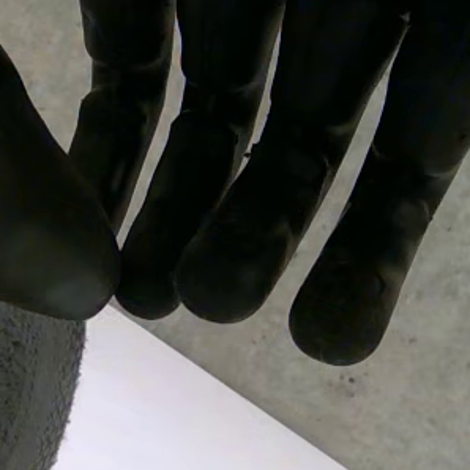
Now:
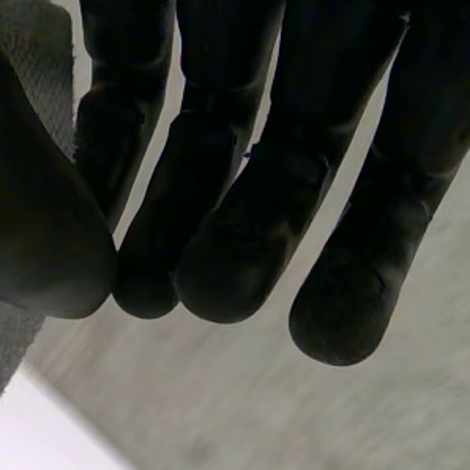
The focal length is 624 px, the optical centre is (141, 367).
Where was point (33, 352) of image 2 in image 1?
hidden
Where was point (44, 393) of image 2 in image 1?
[161, 345]
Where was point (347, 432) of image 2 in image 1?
out of view
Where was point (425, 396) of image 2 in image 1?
out of view
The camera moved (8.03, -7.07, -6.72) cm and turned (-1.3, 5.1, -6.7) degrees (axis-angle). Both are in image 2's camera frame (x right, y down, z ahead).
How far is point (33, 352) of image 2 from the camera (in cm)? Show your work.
Same point in image 1: hidden, so can't triangulate
Depth by eye ≈ 76.7 cm
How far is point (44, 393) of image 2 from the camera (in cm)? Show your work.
Same point in image 1: (161, 345)
Lens distortion: small
Without the rotation = (161, 345) rotated by (1.3, -5.1, 6.7) degrees = (109, 330)
Parallax in x = 109 - 44 = 65 px
Pixels from centre = 109 - 141 = -32 px
Depth = (focal length · move right - pixels from centre · move ahead) / parallax = (624 · 8.03 - (-32) · (-6.72)) / 65 = (5010.72 - 215.04) / 65 = 4795.68 / 65 = 73.8 cm
